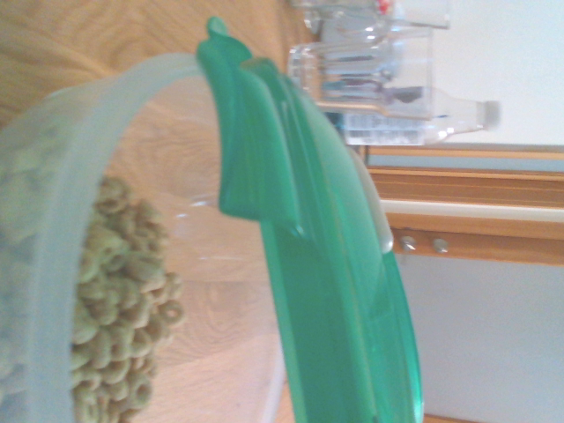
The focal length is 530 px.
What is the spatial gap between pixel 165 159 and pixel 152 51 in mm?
63

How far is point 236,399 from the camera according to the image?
44.0cm

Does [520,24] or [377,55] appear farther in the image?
[520,24]

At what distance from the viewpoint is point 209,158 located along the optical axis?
1.251ft

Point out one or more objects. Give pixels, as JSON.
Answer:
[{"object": "lid", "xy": [325, 291]}]

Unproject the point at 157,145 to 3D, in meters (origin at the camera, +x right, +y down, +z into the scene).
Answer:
(-0.074, -0.036, 0.316)

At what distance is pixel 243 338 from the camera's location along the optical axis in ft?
1.475

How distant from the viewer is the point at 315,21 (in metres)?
0.586

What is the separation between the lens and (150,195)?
0.311 meters

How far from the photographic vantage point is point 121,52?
28.7 centimetres

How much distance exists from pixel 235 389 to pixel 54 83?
0.290 meters

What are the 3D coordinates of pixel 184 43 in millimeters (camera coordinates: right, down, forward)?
(-64, -107, 352)

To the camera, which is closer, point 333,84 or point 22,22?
point 22,22

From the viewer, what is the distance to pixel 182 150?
344 mm

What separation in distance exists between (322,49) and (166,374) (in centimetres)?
33.2

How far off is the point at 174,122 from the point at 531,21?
697mm

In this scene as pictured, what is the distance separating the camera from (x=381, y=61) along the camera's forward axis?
0.516 metres
